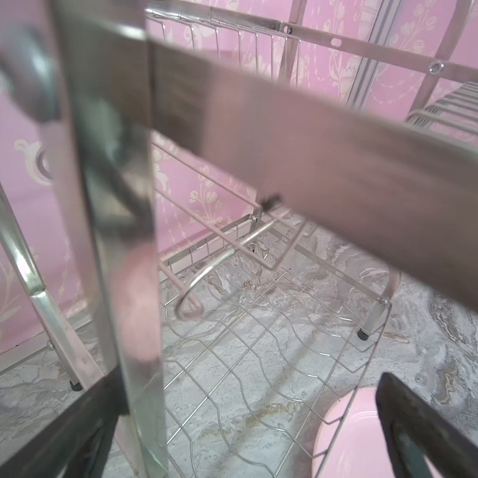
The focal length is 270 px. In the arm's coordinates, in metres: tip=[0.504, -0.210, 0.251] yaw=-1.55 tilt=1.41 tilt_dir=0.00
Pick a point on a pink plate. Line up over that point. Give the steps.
Pink plate: at (359, 459)
Spot straight below the gripper: (246, 389)
Gap right in the picture ≈ 0.156 m
Gap up in the picture ≈ 0.052 m (measured in the arm's xy plane; from this camera angle, the point appears below the landing spot)
Picture right, in the arm's axes = (cos(yaw), sin(yaw)) = (cos(-1.55), sin(-1.55)) = (0.021, -1.000)
Picture up, in the arm's axes = (-sin(yaw), cos(yaw)) = (1.000, 0.021)
Move = gap right × picture right + gap up × picture up = 0.156 × (0.021, -1.000) + 0.052 × (1.000, 0.021) = (0.055, -0.155) m
New position = tip + move = (0.504, -0.210) + (0.055, -0.155) = (0.559, -0.365) m
Distance to move = √(0.055² + (-0.155)²) = 0.164 m
Lined up to begin with (within 0.02 m)? 0.164 ≥ 0.02, so no
